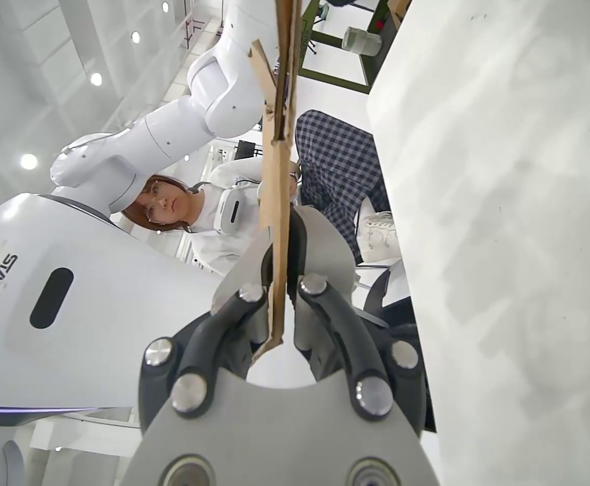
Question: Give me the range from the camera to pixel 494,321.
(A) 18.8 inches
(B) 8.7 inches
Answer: (B) 8.7 inches

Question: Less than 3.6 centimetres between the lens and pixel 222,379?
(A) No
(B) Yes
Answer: (A) No

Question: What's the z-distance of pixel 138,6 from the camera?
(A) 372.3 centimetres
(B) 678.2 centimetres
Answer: (A) 372.3 centimetres

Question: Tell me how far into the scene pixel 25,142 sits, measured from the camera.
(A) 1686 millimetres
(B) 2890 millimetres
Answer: (B) 2890 millimetres

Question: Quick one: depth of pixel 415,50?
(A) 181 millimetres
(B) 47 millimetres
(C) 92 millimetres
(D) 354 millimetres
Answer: (D) 354 millimetres

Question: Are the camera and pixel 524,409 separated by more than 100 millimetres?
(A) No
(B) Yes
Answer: (B) Yes

